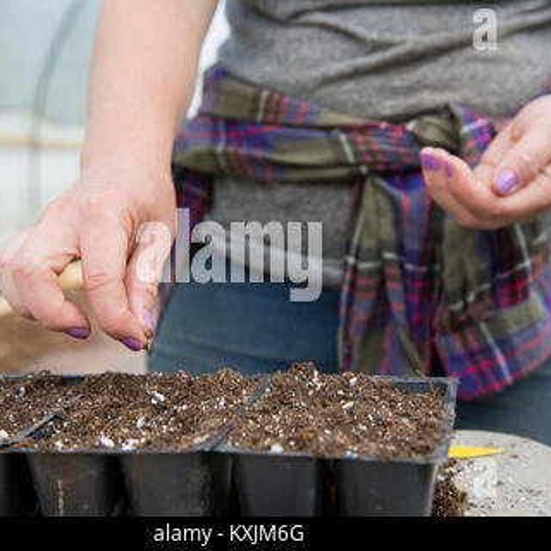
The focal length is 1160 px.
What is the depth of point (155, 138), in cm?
81.8
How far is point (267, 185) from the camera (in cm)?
94.6
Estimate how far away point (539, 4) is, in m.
0.914
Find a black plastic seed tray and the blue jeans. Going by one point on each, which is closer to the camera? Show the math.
Black plastic seed tray: at (133, 479), depth ≈ 67.6 cm
Blue jeans: at (314, 331), depth ≈ 94.8 cm
Compare the depths: 67.6 < 94.8
Answer: black plastic seed tray
